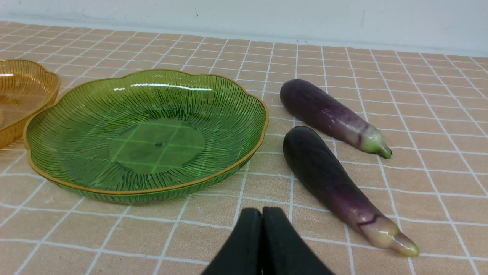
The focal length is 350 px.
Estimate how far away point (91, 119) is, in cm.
42.0
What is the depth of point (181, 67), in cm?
61.4
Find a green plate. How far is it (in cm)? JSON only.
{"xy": [57, 152], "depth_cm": 35.9}
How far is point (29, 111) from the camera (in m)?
0.462
